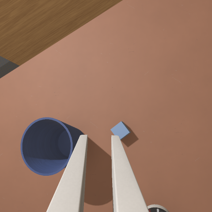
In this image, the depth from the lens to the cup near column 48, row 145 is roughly 15.0 inches.
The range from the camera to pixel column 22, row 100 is 17.4 inches.
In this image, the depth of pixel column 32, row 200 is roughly 16.2 inches.
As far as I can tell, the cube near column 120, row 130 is 14.4 inches from the camera.
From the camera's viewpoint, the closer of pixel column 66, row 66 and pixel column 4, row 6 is pixel column 66, row 66.
